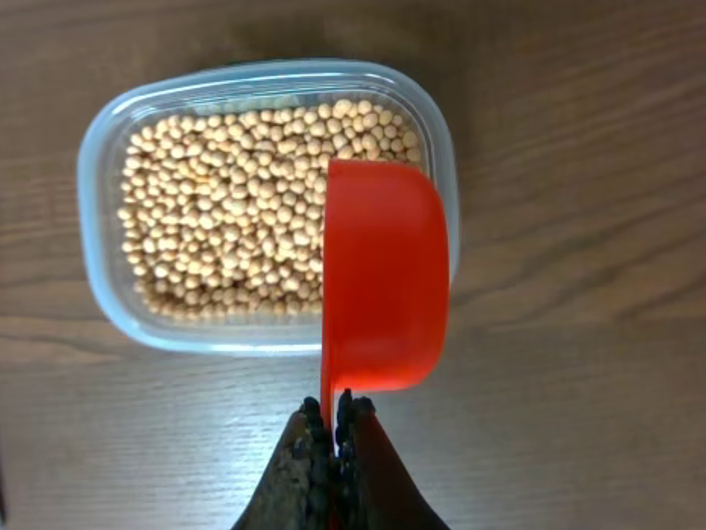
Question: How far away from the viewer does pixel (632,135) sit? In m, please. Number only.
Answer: 0.259

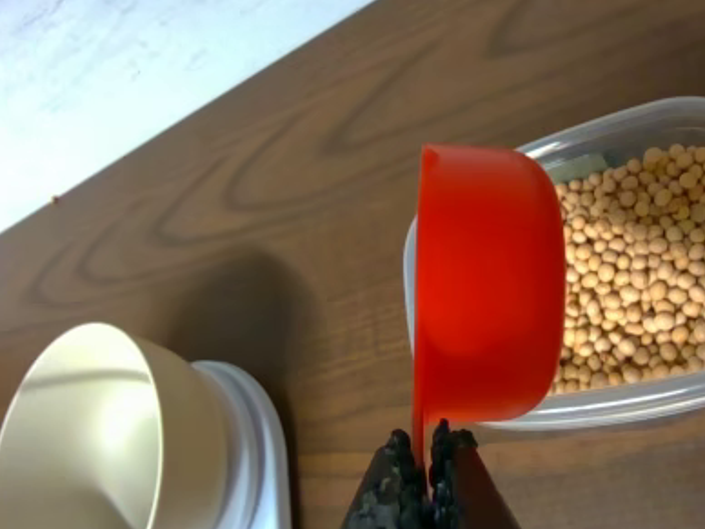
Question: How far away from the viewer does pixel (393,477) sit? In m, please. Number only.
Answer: 0.085

